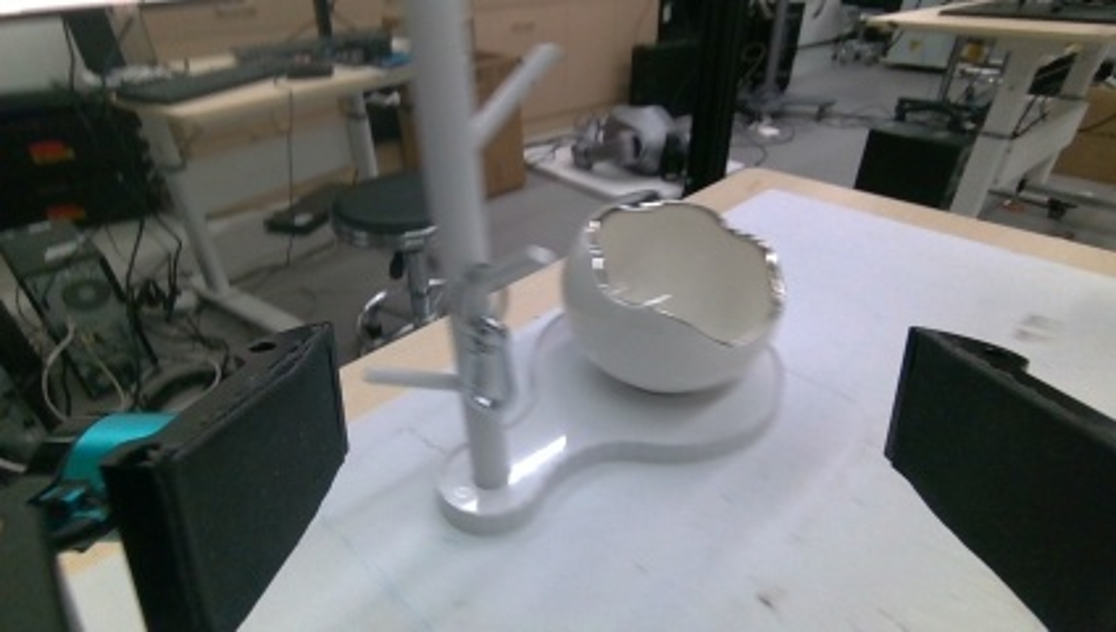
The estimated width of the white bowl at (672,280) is 133 mm.
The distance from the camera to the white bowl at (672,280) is 396 mm.
